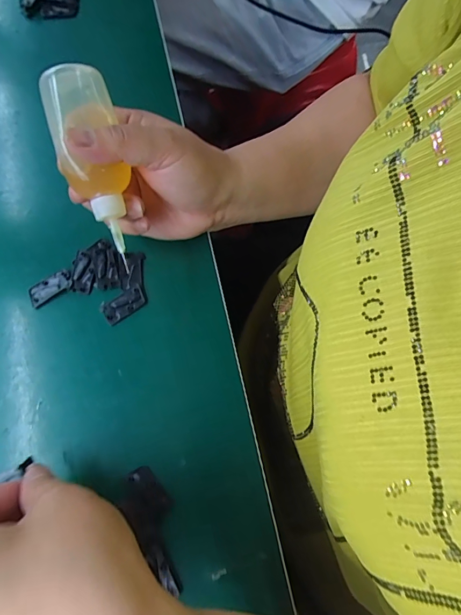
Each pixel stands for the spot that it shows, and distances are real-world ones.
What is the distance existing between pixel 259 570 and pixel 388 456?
141 mm

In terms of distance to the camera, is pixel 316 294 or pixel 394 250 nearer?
pixel 394 250

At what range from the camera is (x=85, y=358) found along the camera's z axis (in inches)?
11.47

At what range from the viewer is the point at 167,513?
26.2 centimetres

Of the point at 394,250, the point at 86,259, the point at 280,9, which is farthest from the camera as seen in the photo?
the point at 280,9

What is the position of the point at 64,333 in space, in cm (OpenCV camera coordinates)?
(-12.5, 1.9, 29.9)

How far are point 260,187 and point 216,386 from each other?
154mm

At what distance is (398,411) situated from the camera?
0.170m

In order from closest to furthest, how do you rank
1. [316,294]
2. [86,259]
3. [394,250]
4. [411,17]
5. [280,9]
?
[394,250] < [316,294] < [411,17] < [86,259] < [280,9]

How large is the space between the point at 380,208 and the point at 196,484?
0.687 feet

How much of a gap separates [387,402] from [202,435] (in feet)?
0.484

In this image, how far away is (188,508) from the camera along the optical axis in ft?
0.870

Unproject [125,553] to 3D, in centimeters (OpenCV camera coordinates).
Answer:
(-4.4, 10.4, 16.8)

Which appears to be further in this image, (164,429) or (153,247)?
(153,247)

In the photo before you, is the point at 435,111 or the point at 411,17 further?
the point at 411,17

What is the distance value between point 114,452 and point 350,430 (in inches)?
6.58

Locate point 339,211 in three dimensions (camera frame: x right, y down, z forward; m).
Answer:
(0.060, -0.052, 0.217)

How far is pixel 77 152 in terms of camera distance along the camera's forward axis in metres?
0.226

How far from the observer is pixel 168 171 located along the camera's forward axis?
0.827 feet

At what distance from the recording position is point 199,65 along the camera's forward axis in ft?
1.941

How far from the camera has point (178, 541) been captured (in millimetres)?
256

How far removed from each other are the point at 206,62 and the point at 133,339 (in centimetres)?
49.4

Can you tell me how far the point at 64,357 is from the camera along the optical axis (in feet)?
0.956
